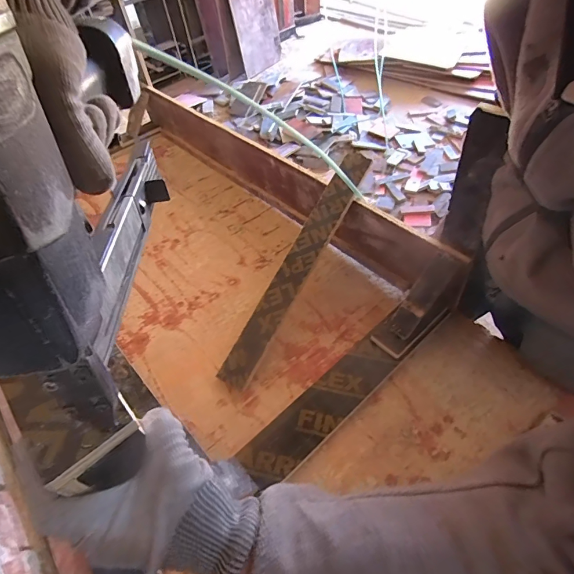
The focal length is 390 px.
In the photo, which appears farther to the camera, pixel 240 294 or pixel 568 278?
pixel 240 294

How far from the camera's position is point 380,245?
2.561 ft

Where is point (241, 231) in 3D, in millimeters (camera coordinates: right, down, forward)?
(-113, -139, 964)

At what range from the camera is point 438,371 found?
0.69m

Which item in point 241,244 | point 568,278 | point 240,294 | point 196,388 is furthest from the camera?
point 241,244

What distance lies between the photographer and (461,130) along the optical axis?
86.19 inches

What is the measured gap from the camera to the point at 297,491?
12.05 inches

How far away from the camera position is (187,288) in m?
0.86

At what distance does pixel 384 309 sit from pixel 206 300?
376mm

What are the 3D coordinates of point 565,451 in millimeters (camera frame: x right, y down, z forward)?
(186, 110, 258)

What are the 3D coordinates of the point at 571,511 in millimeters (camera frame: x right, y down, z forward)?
(166, 131, 226)

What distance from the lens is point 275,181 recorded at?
0.95 m

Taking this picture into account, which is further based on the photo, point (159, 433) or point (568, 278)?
point (568, 278)

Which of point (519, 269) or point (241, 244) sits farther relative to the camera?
point (241, 244)

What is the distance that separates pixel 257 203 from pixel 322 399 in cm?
57.3

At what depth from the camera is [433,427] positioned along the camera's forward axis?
0.63 metres

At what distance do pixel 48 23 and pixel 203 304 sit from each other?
679 mm

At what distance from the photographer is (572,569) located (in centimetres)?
22.3

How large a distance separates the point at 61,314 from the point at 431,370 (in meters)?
0.65

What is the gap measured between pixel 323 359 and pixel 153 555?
0.49 metres

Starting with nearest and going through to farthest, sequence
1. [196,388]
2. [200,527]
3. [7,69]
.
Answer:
[7,69] → [200,527] → [196,388]

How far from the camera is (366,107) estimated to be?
8.052 feet

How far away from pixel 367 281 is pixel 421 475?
1.279 feet
